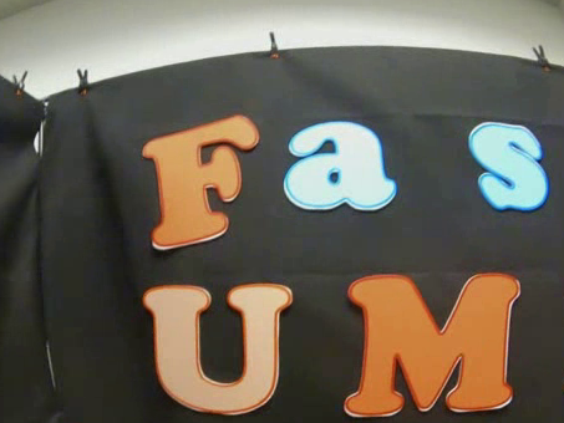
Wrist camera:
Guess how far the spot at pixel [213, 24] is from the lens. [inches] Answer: about 50.8 inches
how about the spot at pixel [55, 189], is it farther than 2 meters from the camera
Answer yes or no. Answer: no
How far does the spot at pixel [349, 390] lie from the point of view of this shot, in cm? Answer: about 71.6 centimeters
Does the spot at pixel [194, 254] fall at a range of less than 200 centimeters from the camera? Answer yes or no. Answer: yes
